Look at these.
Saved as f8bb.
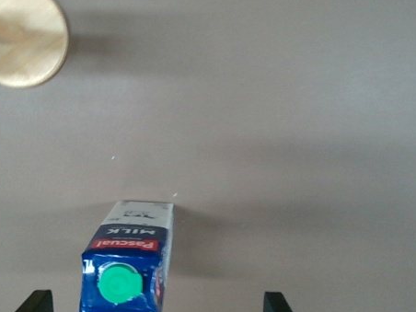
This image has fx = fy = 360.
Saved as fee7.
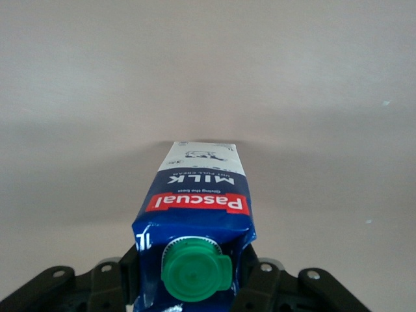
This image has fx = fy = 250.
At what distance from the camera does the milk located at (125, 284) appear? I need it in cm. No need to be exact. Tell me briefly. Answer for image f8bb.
About 28 cm from the camera.
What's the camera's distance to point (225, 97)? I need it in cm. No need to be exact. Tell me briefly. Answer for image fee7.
That's 34 cm.
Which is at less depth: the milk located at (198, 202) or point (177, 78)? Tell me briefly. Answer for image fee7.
The milk located at (198, 202) is nearer the lens.
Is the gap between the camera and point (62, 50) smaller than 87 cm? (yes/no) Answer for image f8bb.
yes
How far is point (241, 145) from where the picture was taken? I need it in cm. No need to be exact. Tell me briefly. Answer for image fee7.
Close to 36 cm.
